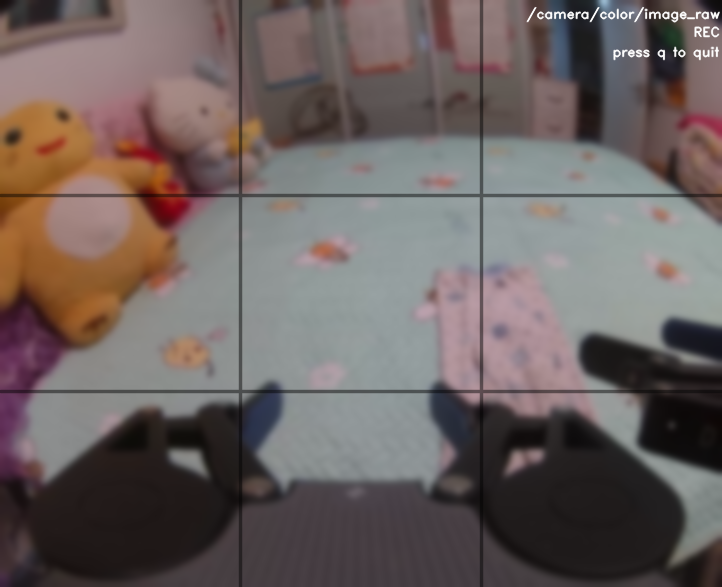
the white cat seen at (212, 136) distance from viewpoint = 1105 mm
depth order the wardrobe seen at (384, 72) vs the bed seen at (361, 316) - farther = The wardrobe
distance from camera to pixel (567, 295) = 508 mm
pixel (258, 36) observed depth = 1789 mm
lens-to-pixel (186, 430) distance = 85 mm
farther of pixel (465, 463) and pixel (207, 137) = Pixel (207, 137)
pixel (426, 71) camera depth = 1908 mm
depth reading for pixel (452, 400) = 118 mm
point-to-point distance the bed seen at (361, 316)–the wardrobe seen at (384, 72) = 2200 mm
